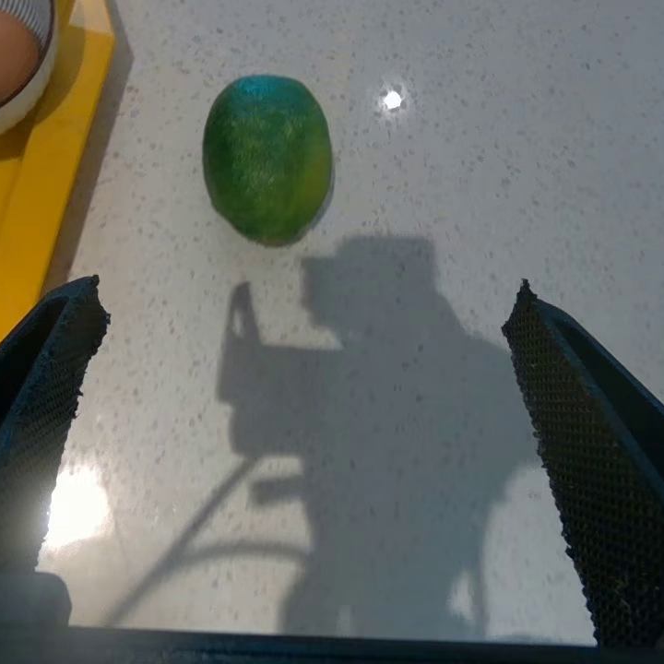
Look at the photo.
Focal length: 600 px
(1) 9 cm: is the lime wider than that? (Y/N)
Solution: N
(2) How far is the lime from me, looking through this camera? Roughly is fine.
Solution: approx. 27 cm
